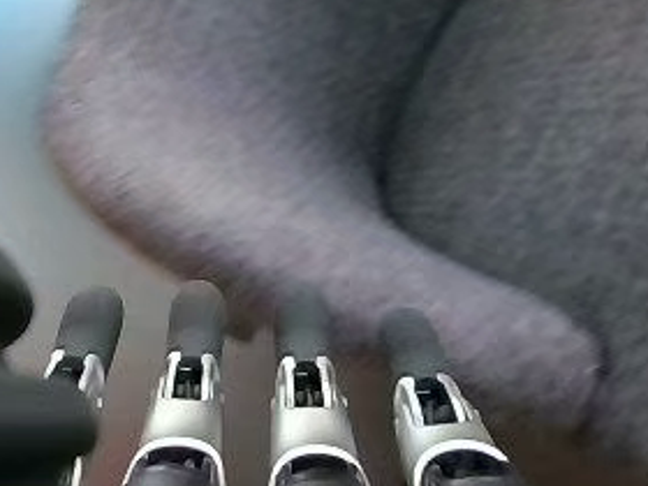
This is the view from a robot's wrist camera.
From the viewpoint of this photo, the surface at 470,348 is 44 centimetres away.
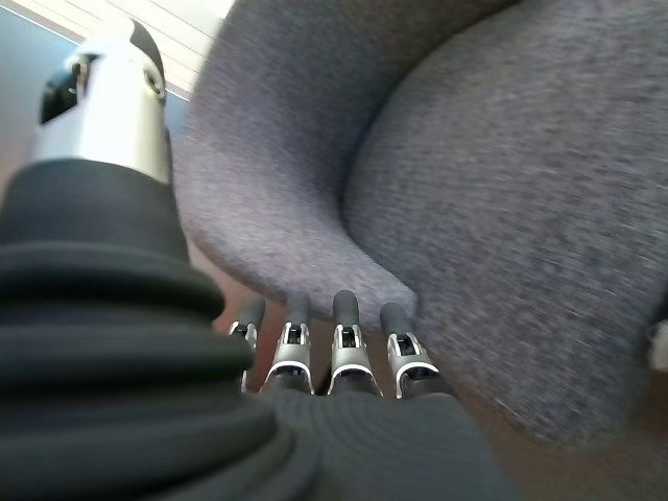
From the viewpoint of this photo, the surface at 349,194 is 70 centimetres away.
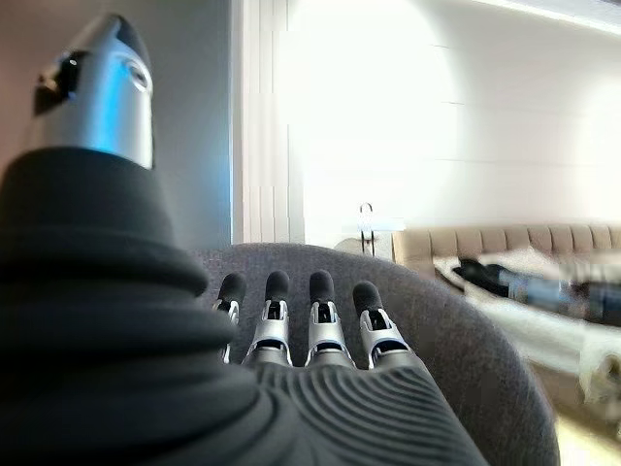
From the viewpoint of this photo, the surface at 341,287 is 75 centimetres away.
